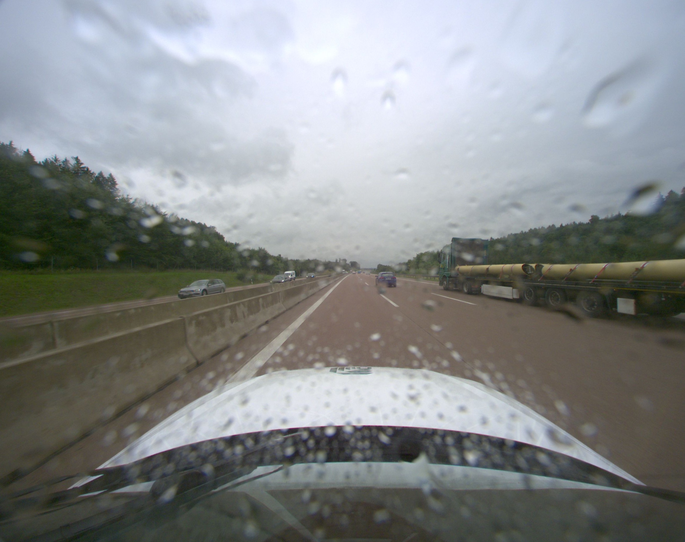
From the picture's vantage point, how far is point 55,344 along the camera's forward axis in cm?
430

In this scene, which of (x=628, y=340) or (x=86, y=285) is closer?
(x=628, y=340)

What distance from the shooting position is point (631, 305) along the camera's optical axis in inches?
269

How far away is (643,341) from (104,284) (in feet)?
134

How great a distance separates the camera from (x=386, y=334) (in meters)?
6.31

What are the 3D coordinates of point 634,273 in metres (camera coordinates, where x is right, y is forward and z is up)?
(7.92, 7.07, -0.10)

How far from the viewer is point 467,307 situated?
10.4 meters

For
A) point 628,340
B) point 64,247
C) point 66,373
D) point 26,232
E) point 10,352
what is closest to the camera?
point 66,373

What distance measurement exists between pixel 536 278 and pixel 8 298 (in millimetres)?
35196

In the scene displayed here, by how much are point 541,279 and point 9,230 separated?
45.4m

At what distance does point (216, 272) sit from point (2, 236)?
35.8m

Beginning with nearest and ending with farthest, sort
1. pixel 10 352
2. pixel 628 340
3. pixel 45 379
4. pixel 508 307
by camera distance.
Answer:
pixel 45 379 → pixel 10 352 → pixel 628 340 → pixel 508 307

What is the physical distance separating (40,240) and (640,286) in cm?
4649

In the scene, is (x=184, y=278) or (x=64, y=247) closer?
(x=64, y=247)

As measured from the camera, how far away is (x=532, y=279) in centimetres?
1066

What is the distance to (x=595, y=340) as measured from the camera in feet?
17.7

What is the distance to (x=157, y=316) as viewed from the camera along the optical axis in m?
6.55

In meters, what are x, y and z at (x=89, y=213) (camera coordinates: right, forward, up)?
(-36.70, 36.49, 7.92)

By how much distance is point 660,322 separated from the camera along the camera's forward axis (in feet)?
23.1

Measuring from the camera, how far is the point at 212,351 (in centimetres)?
470

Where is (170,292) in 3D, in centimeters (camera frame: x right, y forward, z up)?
(-2428, 3515, -307)

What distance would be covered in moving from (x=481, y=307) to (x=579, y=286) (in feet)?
10.3

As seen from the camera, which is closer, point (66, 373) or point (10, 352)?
point (66, 373)
